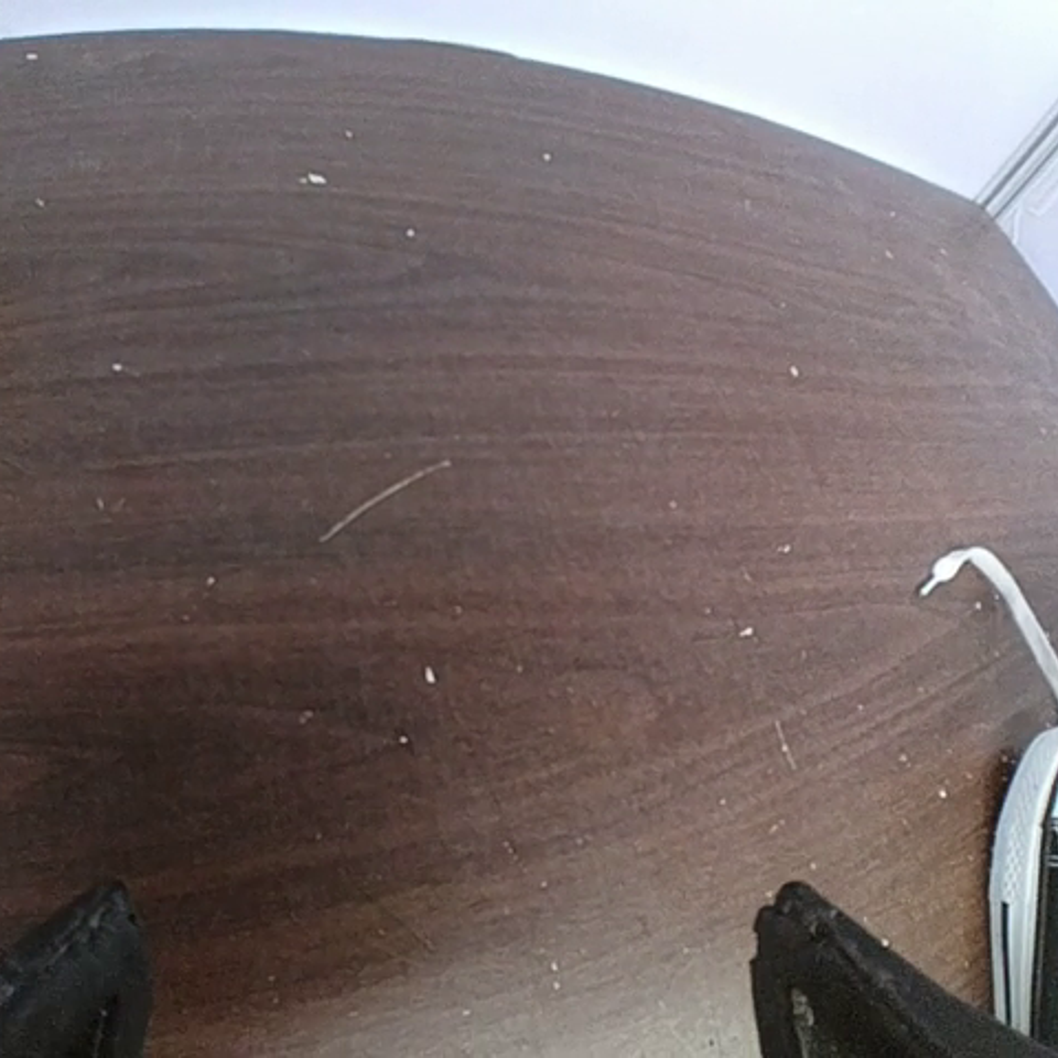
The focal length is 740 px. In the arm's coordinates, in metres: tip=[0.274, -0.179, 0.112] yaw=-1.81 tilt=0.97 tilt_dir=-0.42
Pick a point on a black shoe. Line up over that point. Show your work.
Black shoe: pixel (1054, 887)
Spot straight below the gripper: (354, 936)
Error right in the image: about 0.266 m
Error up in the image: about -0.011 m (as if seen from straight overhead; perspective puts the point's pixel above the landing spot)
Image right, in the arm's axes = (cos(yaw), sin(yaw)) = (cos(-1.81), sin(-1.81)) = (-0.237, -0.972)
Image up, in the arm's axes = (-sin(yaw), cos(yaw)) = (0.972, -0.237)
Move = error right * image right + error up * image up = 0.266 * (-0.237, -0.972) + (-0.011) * (0.972, -0.237) = (-0.074, -0.256) m
Goal = tip + move = (0.274, -0.179) + (-0.074, -0.256) = (0.200, -0.435) m
Distance to move = sqrt((-0.074)^2 + (-0.256)^2) = 0.266 m
Already lined up (within 0.02 m)? 0.266 >= 0.02, so no
